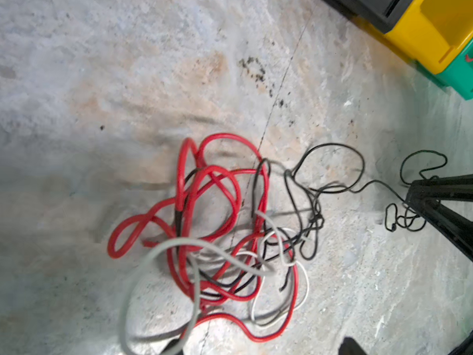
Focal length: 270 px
Prompt: The gripper should point straight at the yellow bin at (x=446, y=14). How far must it move in each in-plane direction? Roughly is fine.
Response: right: 216 mm, up: 123 mm

Prompt: What depth does the camera see the yellow bin at? Roughly is fine.
Response: about 307 mm

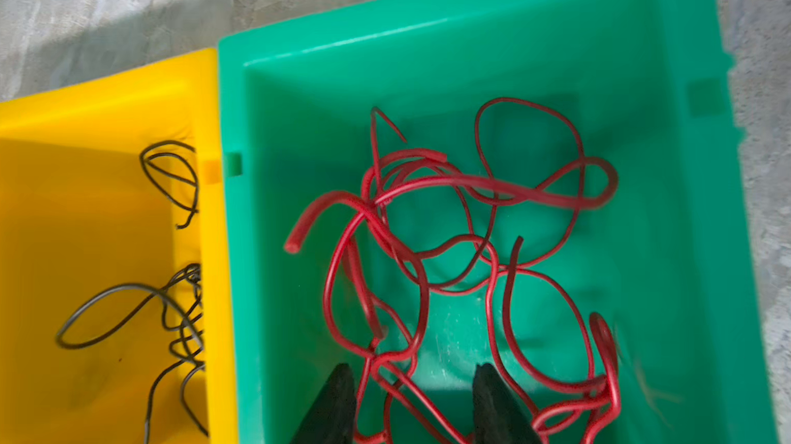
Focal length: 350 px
Prompt: The gripper should point straight at the yellow plastic bin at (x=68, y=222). How far must it move in each in-plane direction? Roughly is fine.
Response: left: 154 mm, up: 2 mm

Prompt: What depth does the camera see the yellow plastic bin at? Roughly is fine.
Response: about 158 mm

